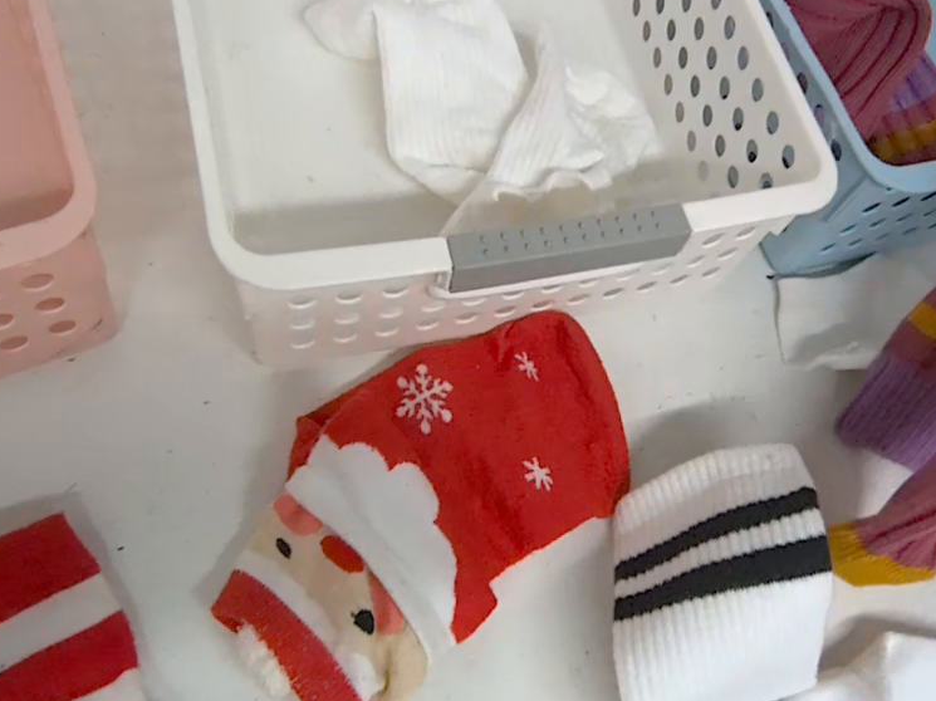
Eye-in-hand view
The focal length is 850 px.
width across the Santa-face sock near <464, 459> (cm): 8
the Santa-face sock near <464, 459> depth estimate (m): 0.30
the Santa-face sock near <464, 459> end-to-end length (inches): 6
